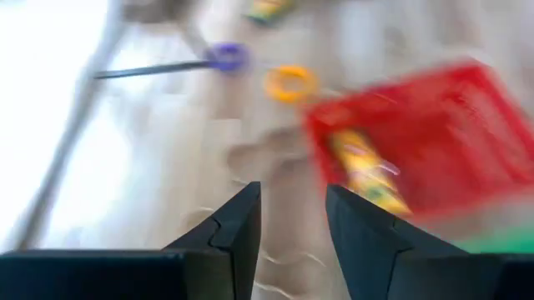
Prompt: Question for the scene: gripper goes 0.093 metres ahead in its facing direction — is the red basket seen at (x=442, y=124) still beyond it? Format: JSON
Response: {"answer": true}

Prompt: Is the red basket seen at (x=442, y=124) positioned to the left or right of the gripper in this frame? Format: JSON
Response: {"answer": "right"}

